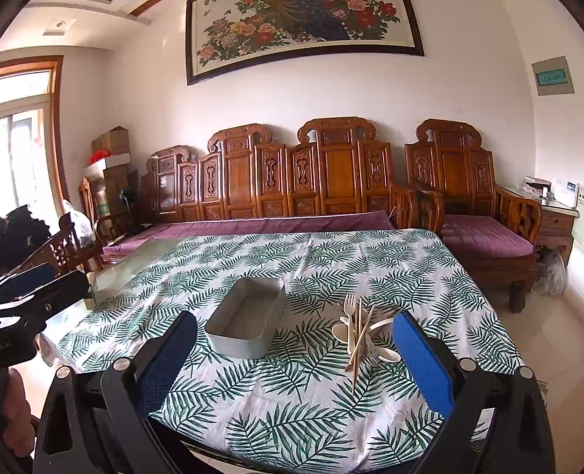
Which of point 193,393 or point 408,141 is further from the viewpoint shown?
point 408,141

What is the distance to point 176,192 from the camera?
1837mm

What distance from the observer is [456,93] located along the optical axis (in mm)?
1176

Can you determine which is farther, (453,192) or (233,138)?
(233,138)

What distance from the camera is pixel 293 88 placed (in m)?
1.458

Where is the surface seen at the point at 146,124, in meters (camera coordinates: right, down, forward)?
(-1.356, -1.067, 1.767)

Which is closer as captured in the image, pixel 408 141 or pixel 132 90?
pixel 408 141

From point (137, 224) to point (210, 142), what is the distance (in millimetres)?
973

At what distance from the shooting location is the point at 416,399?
0.269 meters

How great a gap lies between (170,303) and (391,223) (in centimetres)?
118.5

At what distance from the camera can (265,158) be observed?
1.616 meters

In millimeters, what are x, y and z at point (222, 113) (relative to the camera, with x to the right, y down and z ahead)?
(-527, -949, 1615)

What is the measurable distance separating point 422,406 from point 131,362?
0.379 meters

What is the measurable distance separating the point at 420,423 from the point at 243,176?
1.693 m

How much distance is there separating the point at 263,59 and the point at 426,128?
1233 millimetres

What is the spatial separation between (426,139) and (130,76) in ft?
9.016

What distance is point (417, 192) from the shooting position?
0.954m

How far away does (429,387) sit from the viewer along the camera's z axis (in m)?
0.068

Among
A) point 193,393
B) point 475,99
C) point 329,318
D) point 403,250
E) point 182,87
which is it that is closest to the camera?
point 193,393

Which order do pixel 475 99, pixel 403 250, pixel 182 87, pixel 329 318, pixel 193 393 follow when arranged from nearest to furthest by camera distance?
pixel 193 393
pixel 329 318
pixel 403 250
pixel 475 99
pixel 182 87

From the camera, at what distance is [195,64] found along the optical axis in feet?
4.856

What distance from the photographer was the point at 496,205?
3.927ft

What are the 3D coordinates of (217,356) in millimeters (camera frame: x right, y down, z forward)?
(-146, 230, 410)
